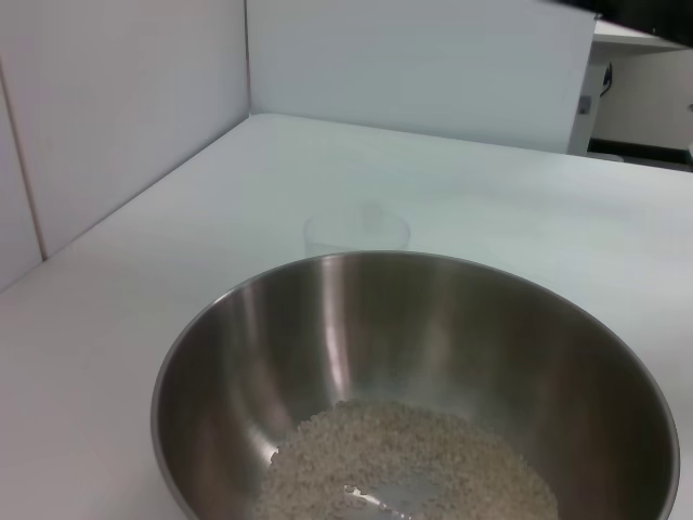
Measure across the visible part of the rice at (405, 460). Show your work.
Physical span ≈ 13.6 cm
Edge pixels: (272, 460), (524, 460)
Apparent span = 524 − 272 = 252 px
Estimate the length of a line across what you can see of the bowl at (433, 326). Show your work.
Physical span ≈ 21.6 cm
Edge pixels: (155, 385), (657, 385)
Apparent span = 657 − 155 = 502 px
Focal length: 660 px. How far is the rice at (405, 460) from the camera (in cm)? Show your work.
Distance = focal length × physical span ÷ apparent span = 660 × 13.6 ÷ 252 = 35.6 cm
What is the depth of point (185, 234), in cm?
58.2
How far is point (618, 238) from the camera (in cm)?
59.3
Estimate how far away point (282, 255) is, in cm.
55.7
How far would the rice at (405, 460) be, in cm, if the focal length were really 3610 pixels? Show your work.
Distance = focal length × physical span ÷ apparent span = 3610 × 13.6 ÷ 252 = 194.8 cm
